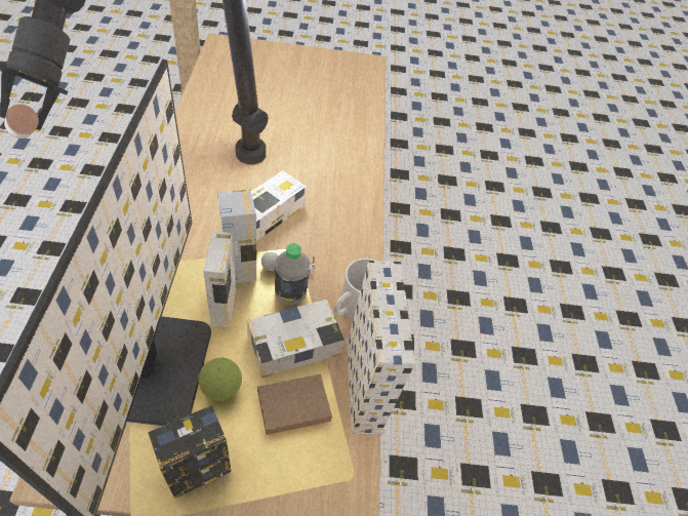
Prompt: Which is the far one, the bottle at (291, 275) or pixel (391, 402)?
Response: The bottle at (291, 275).

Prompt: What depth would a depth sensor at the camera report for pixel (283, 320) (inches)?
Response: 39.5 inches.

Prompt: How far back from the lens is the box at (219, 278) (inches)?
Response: 36.2 inches.

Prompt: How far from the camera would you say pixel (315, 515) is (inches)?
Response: 33.3 inches.

